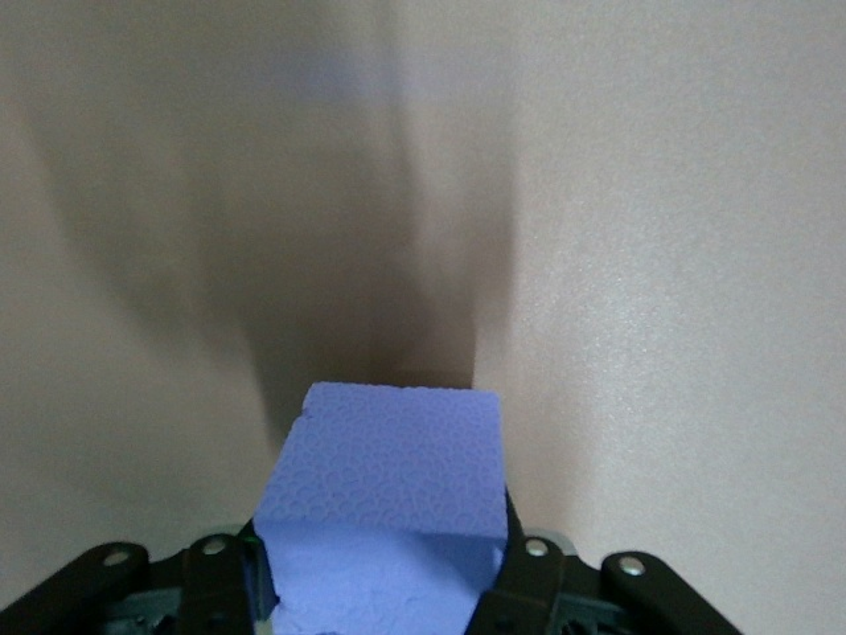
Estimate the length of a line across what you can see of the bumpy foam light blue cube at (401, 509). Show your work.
Actual size ≈ 5.4 cm
Edges: (258, 509), (504, 509)
Apparent size = 504 − 258 = 246 px
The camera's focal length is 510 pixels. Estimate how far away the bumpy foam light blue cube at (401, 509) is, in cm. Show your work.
Depth = focal length × actual size ÷ apparent size = 510 × 5.4 ÷ 246 = 11.2 cm
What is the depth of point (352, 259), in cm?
16.7
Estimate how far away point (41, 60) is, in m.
0.152
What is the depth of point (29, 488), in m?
0.221
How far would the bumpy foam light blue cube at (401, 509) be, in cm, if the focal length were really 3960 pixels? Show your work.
Depth = focal length × actual size ÷ apparent size = 3960 × 5.4 ÷ 246 = 86.9 cm
